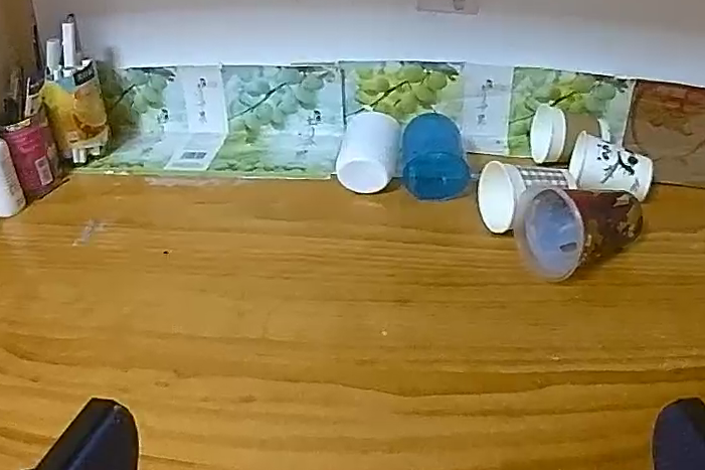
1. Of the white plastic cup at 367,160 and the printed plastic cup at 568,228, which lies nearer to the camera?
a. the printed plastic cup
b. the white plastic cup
a.
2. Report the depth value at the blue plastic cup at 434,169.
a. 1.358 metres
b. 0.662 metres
b.
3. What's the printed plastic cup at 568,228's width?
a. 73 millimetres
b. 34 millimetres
a.
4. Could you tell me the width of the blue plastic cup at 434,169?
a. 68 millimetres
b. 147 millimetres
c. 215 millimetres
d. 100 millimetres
a.
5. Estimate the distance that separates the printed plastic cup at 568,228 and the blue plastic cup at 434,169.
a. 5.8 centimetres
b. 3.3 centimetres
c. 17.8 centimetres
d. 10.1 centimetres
c.
